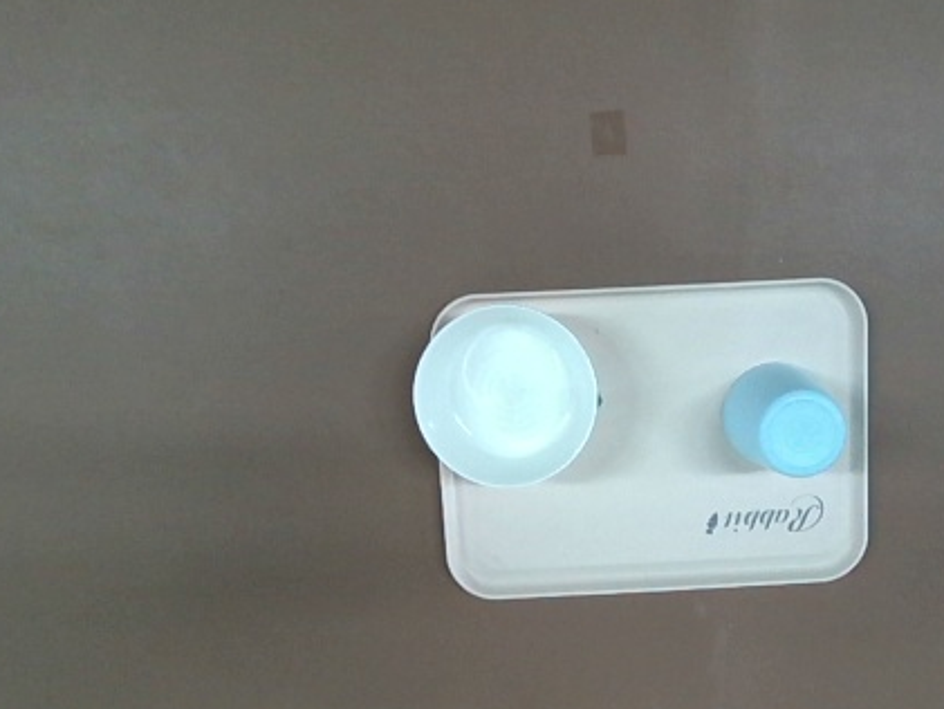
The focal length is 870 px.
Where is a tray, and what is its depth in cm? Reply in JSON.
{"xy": [658, 508], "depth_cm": 63.3}
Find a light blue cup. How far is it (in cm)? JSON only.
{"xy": [788, 427], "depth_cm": 54.0}
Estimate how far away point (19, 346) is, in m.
0.608
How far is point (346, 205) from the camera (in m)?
0.598
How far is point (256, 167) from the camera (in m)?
0.593
